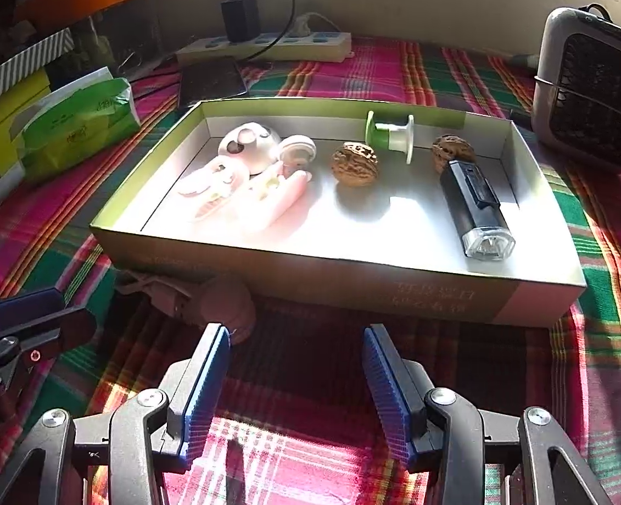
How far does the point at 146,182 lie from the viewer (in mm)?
193

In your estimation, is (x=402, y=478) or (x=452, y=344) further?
(x=452, y=344)

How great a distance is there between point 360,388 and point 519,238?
5.03 inches

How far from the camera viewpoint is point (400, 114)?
217mm

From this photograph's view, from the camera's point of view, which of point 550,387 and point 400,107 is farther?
point 400,107

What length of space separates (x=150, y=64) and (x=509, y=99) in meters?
0.559

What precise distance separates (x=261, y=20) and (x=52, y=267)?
50.7cm

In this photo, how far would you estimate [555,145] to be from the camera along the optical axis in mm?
225

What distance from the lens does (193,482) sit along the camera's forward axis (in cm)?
10.5

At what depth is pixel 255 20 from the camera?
405mm

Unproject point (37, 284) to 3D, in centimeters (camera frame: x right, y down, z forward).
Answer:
(-18.6, 2.3, 17.5)

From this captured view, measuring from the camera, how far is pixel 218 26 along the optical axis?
489mm

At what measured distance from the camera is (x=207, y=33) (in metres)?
0.502

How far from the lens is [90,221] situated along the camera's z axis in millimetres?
212

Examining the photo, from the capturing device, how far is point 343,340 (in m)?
0.146

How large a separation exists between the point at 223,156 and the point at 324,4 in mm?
422

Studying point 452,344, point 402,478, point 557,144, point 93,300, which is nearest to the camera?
point 402,478

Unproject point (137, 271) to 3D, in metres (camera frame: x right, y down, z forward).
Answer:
(-0.092, 0.011, 0.164)

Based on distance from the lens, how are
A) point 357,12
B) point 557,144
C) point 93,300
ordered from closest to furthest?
1. point 93,300
2. point 557,144
3. point 357,12

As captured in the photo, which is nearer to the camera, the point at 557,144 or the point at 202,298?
the point at 202,298

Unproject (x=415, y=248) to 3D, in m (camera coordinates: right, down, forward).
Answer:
(0.056, -0.002, 0.174)

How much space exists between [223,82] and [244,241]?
0.791 ft

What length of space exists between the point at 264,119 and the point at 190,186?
0.093 m
